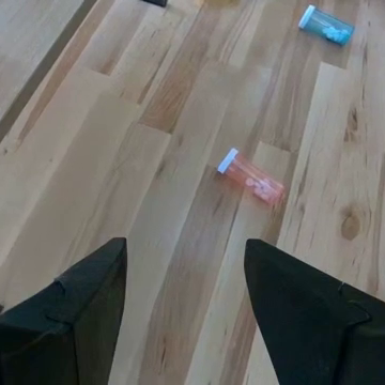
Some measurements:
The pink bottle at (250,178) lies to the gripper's right.
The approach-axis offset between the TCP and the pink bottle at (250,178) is 227 millimeters.
